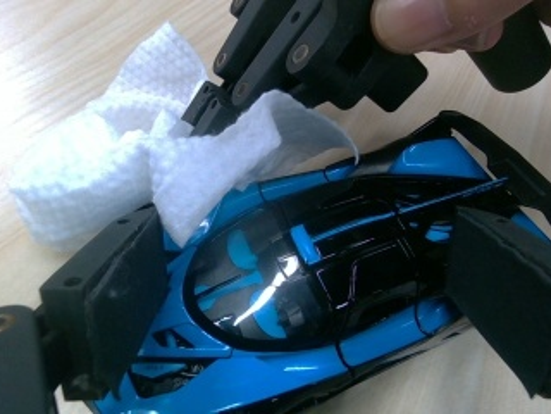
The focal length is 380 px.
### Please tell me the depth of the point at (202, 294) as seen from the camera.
about 9.8 cm

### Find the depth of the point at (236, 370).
about 8.8 cm

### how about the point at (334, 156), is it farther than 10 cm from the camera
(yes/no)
yes

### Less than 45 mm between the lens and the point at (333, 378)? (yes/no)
no

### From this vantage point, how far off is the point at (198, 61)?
about 14.5 cm

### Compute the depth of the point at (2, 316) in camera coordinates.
about 5.7 cm

